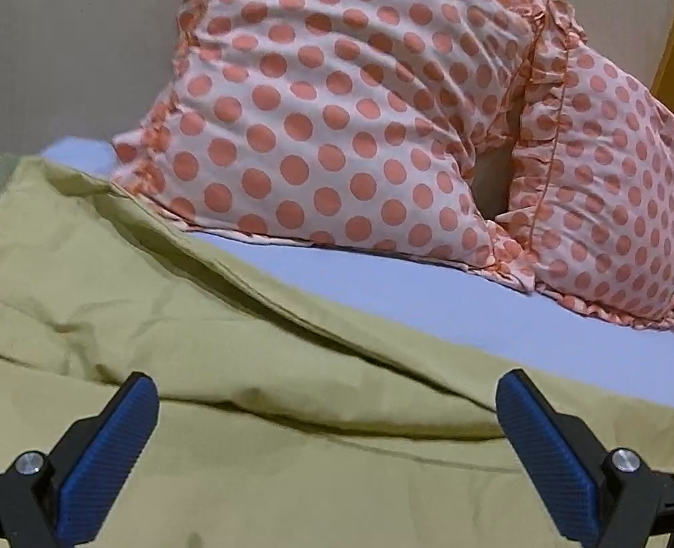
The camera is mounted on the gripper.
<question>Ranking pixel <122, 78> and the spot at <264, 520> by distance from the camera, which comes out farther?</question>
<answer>It would be pixel <122, 78>.</answer>
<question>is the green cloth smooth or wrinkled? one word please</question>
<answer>wrinkled</answer>
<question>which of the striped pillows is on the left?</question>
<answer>the pillows aren't striped, they both have polka dots, and the bigger-looking one is on the left.</answer>
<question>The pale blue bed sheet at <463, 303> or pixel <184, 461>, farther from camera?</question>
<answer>The pale blue bed sheet at <463, 303> is the more distant one.</answer>
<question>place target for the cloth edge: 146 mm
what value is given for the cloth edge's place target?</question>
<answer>146 mm</answer>
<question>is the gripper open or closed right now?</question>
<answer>it's wide open</answer>
